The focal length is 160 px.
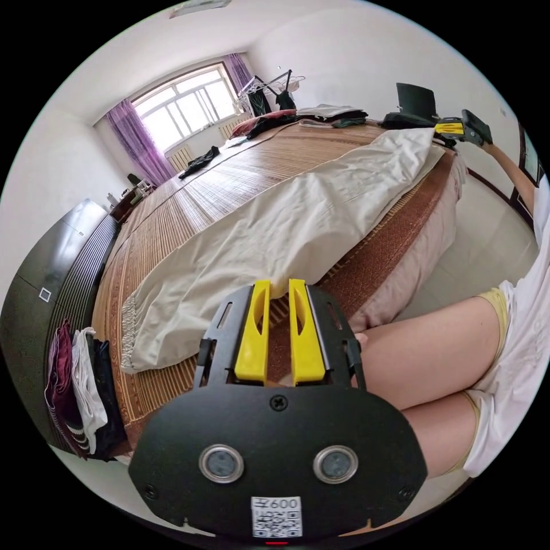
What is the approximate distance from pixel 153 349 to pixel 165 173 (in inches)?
175.90

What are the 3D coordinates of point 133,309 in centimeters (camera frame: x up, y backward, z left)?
(-8.3, -34.8, 41.4)

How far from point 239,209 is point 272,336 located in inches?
16.05

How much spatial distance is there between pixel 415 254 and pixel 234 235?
45.1 centimetres

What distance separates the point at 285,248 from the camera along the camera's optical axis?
0.33m

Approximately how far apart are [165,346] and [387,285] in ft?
1.42

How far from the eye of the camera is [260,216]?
0.43 metres

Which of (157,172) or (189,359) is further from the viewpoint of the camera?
(157,172)

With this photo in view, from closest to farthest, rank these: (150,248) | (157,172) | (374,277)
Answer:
(374,277)
(150,248)
(157,172)

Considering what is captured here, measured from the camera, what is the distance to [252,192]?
563mm

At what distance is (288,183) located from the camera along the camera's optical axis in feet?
1.59

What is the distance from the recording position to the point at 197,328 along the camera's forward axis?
25.6cm

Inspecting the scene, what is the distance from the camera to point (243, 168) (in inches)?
29.78

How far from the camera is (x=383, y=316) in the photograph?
264mm

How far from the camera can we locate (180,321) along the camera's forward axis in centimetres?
27.0

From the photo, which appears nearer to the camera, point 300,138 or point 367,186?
point 367,186

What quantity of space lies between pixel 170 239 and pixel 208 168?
2.623ft

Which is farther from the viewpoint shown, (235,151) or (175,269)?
(235,151)

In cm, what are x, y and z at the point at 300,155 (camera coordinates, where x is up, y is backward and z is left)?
(61.1, -65.3, -11.0)

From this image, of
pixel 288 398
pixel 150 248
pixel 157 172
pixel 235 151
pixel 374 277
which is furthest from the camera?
pixel 157 172

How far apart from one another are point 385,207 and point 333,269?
0.778 ft

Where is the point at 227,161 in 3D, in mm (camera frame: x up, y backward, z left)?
(840, -938, 356)

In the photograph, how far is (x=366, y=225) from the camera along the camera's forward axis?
1.041ft
